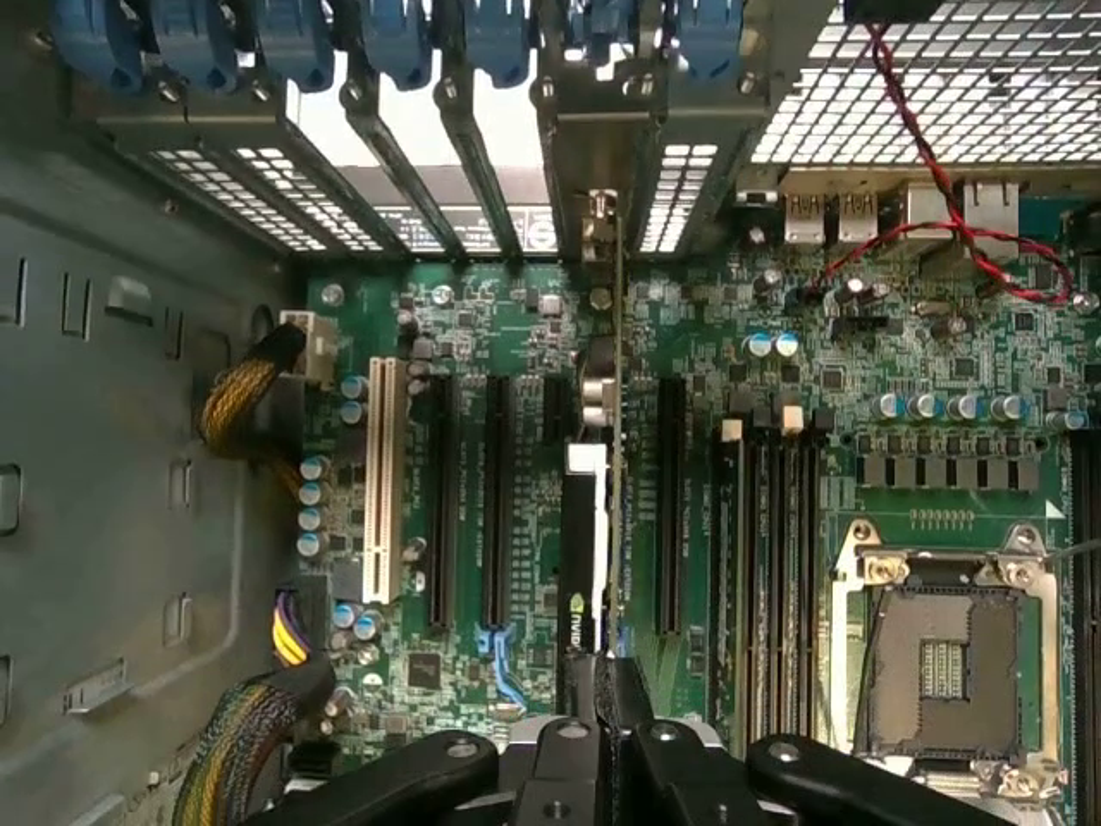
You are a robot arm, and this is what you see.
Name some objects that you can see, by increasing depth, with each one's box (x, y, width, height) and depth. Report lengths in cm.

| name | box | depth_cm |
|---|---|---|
| blue plastic clip | [678, 0, 65, 81] | 12.5 |
| blue plastic clip | [464, 0, 66, 88] | 12.8 |
| blue plastic clip | [256, 0, 79, 93] | 13.0 |
| blue plastic clip | [361, 0, 71, 91] | 13.0 |
| blue plastic clip | [150, 0, 87, 93] | 13.0 |
| blue plastic clip | [52, 0, 91, 95] | 13.1 |
| black yellow cable bundle | [172, 657, 163, 169] | 17.4 |
| black yellow cable bundle | [198, 324, 108, 168] | 18.6 |
| black yellow cable bundle | [272, 592, 39, 74] | 21.0 |
| green motherboard | [301, 251, 800, 572] | 23.6 |
| black memory slot | [764, 434, 27, 299] | 23.6 |
| black memory slot | [654, 379, 32, 256] | 23.8 |
| white PCI slot | [363, 358, 43, 246] | 23.9 |
| black memory slot | [705, 428, 35, 296] | 24.0 |
| black memory slot | [482, 377, 32, 253] | 24.6 |
| black memory slot | [425, 375, 34, 255] | 24.7 |

